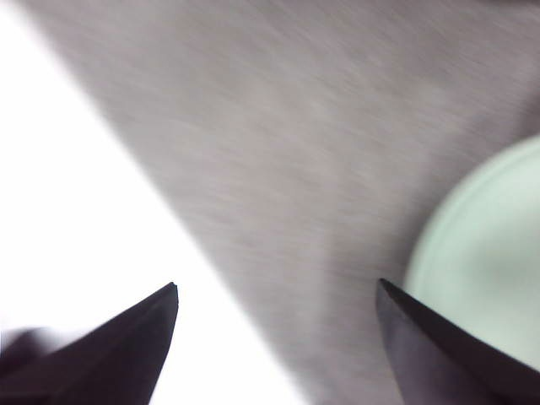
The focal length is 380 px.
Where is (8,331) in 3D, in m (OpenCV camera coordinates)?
(-0.208, 0.101, 0.295)

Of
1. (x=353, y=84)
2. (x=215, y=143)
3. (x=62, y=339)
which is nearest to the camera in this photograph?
(x=353, y=84)

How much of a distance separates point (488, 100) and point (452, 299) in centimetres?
11.5

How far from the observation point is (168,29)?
0.271 metres

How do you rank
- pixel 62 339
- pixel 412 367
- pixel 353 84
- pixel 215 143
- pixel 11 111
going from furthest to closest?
pixel 11 111
pixel 62 339
pixel 215 143
pixel 353 84
pixel 412 367

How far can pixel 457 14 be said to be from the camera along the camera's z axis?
226 mm

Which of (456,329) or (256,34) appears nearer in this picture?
(456,329)

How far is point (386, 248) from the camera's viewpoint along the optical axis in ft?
0.751

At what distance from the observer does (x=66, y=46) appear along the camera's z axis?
29.2cm

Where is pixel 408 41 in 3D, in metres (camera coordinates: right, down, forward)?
(0.079, -0.097, 0.232)

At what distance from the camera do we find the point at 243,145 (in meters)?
0.255

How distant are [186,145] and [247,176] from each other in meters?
0.050

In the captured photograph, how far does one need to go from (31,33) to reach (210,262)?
0.762 feet

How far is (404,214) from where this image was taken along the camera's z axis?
0.227 meters

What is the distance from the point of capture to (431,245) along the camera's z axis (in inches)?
8.00

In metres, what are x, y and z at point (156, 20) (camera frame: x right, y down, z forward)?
(-0.086, -0.129, 0.273)

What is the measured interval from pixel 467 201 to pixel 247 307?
0.478 feet

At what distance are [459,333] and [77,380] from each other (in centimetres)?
8.2

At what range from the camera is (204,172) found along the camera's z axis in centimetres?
26.1

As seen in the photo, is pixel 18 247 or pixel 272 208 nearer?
pixel 272 208

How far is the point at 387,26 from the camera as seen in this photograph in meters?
0.235

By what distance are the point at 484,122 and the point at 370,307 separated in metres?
0.126

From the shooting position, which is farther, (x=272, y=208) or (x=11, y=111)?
(x=11, y=111)
